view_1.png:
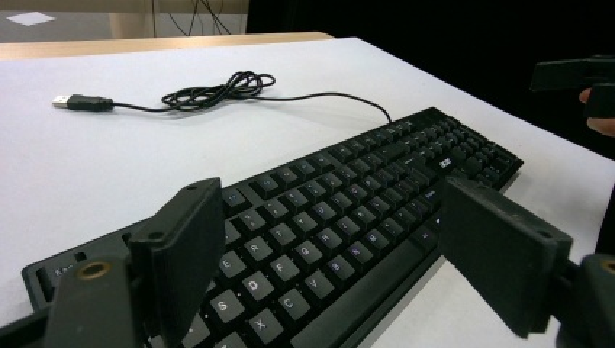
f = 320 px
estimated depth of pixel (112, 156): 9.5 inches
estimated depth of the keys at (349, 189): 9.5 inches
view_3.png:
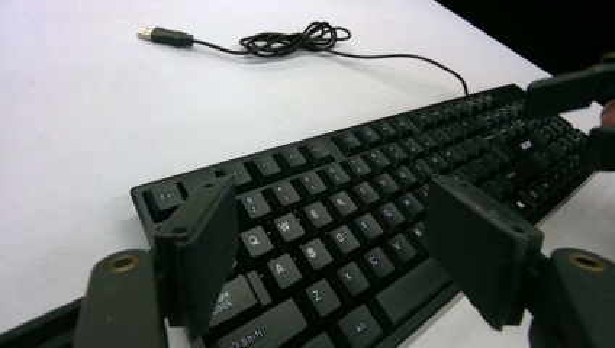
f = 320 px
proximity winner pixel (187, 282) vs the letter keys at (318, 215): Pixel (187, 282)
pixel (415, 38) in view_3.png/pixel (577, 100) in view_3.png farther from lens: Pixel (415, 38) in view_3.png
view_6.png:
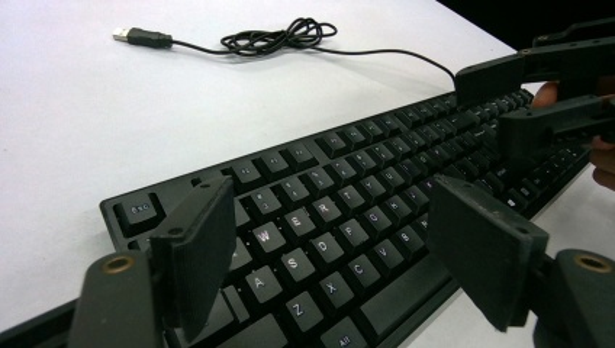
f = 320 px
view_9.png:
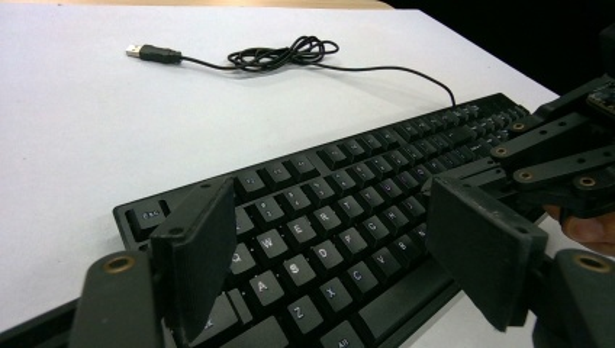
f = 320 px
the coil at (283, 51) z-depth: 12.9 inches
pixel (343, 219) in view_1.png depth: 8.5 inches
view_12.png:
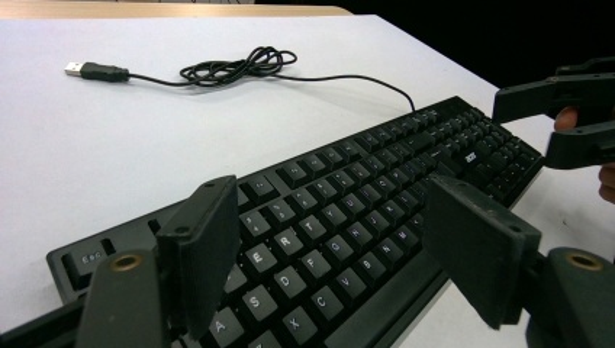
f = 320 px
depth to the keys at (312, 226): 7.3 inches
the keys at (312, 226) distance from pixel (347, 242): 1.0 inches
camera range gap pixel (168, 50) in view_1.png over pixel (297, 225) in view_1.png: 8.3 inches
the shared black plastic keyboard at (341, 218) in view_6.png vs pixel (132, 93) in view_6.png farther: Pixel (132, 93) in view_6.png
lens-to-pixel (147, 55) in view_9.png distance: 10.9 inches
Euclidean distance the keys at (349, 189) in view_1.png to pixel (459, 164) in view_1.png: 5.7 inches
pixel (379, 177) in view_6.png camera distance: 8.0 inches
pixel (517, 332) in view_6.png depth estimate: 7.0 inches
